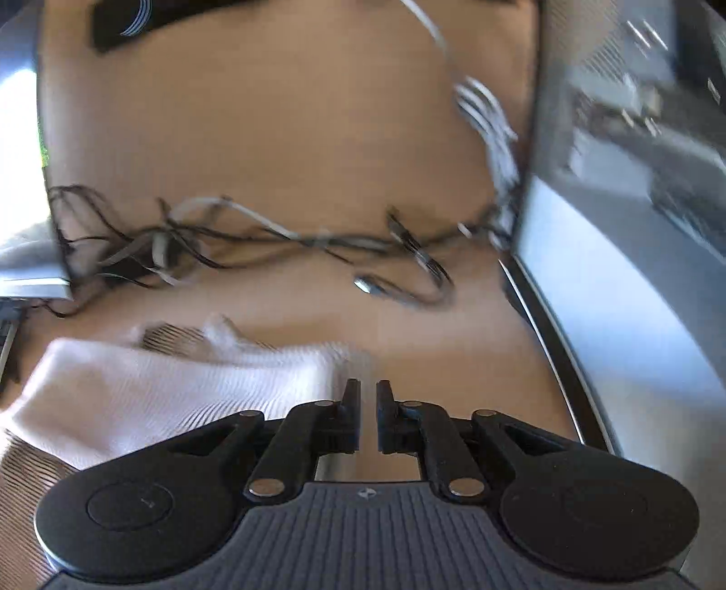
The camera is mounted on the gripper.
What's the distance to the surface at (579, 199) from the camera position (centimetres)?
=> The surface at (579, 199) sits about 19.1 cm away.
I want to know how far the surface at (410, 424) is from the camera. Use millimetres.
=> Close to 92 mm.
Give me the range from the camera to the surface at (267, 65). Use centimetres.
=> 27.1 cm or so.
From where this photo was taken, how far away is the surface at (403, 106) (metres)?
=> About 0.305 m.
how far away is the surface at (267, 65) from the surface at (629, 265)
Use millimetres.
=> Roughly 366 mm.
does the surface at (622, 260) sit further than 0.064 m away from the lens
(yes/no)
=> yes
